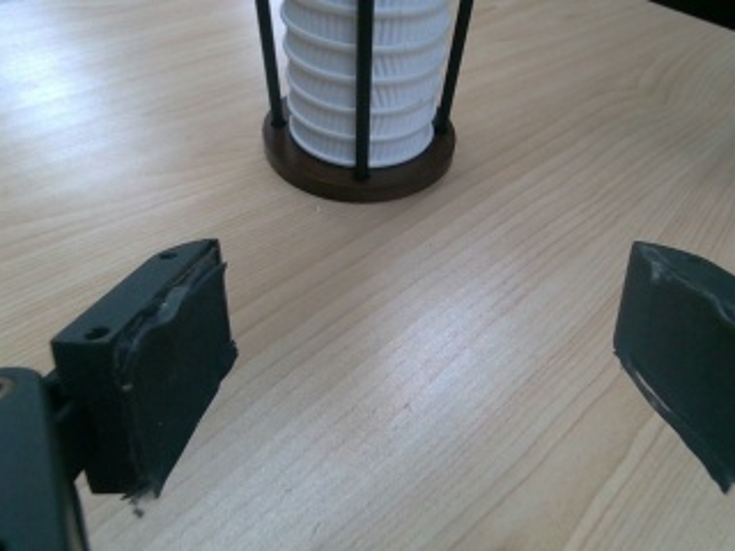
(1) Which object, the spot at (605, 347) or the holder located at (359, 173), has more distance to the camera? Answer in a sentence.
Solution: Of the spot at (605, 347) and the holder located at (359, 173), the more distant from the viewpoint is the holder located at (359, 173).
(2) Say whether the spot at (609, 407) sits closer to the lens than the spot at (161, 508) does. Yes or no?
Solution: no
(3) How far away does the spot at (297, 478) sit from the point where this was shot? (Unit: millimeters) Answer in a sentence.
Solution: The spot at (297, 478) appears at a camera distance of 162 mm.
